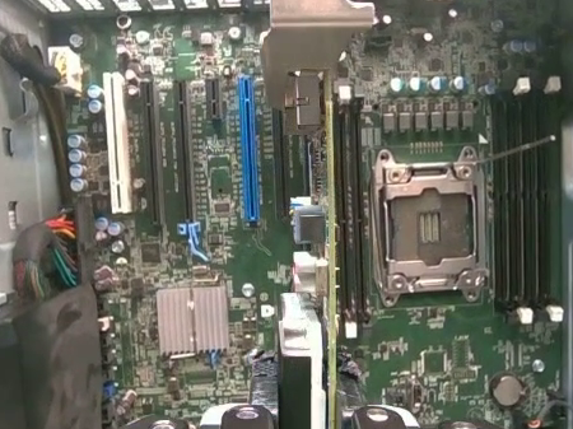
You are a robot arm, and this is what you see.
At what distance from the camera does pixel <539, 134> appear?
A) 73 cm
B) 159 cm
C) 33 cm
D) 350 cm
C) 33 cm
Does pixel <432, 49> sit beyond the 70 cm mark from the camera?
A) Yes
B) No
B) No
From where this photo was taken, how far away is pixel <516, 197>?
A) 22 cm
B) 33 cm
B) 33 cm
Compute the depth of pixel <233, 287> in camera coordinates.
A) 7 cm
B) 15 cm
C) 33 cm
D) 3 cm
C) 33 cm
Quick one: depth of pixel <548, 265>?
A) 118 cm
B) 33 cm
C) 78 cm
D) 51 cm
B) 33 cm
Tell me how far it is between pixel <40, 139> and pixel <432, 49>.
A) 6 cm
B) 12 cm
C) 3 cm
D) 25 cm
D) 25 cm
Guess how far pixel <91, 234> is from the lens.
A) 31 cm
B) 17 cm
A) 31 cm
